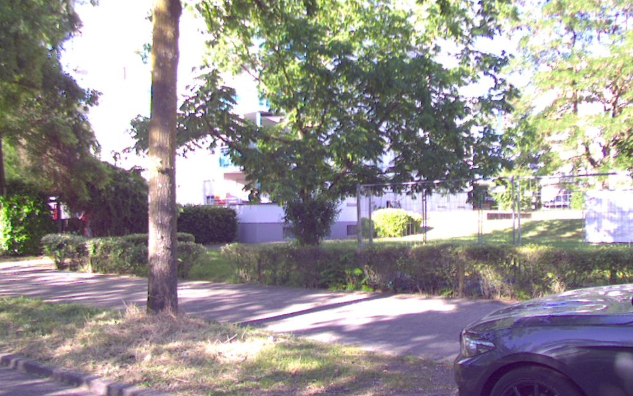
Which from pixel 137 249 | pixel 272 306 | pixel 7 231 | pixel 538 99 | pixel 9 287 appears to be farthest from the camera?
pixel 538 99

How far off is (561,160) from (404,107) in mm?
12353

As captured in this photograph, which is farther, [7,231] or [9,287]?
[7,231]

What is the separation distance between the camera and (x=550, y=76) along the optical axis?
82.1ft

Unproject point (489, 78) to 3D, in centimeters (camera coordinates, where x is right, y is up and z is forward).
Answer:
(418, 278, 1546)

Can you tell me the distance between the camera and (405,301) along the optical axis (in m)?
10.5

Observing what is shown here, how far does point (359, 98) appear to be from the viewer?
659 inches

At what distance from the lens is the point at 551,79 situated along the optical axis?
83.5ft

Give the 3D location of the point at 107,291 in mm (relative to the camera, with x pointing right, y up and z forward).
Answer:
(-4477, -1956, 13807)

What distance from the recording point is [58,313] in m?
10.3

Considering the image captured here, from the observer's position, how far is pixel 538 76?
87.1 feet

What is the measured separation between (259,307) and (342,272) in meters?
2.47

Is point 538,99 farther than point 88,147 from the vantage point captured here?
Yes

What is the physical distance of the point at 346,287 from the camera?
1240 cm

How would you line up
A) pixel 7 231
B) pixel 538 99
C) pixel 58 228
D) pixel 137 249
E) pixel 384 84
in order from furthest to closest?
1. pixel 538 99
2. pixel 58 228
3. pixel 7 231
4. pixel 137 249
5. pixel 384 84

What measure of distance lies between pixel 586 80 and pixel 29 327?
22.3 metres

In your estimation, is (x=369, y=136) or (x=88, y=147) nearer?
(x=369, y=136)

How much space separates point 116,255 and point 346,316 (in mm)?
10034

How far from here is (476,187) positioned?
737 inches

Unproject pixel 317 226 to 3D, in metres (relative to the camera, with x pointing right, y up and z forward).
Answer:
(0.03, -0.73, 16.45)

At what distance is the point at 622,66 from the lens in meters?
22.5

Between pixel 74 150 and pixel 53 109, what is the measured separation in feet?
6.02

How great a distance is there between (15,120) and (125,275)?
8389mm
